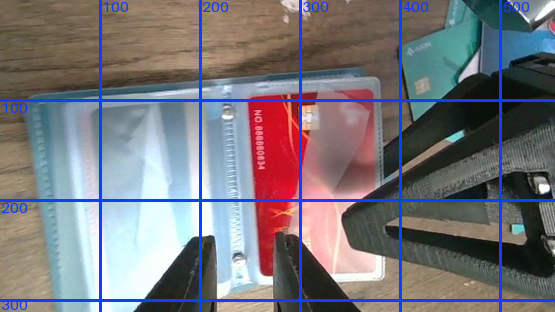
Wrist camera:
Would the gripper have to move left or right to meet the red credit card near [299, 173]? right
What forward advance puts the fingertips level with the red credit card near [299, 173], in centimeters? approximately 7.3cm
